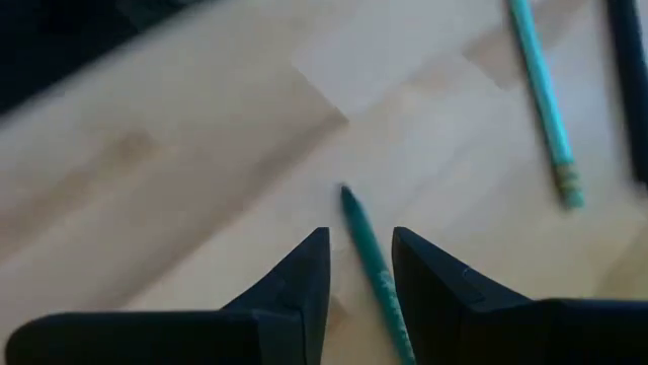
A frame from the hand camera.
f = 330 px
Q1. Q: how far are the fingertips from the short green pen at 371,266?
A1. 2.2 cm, roughly.

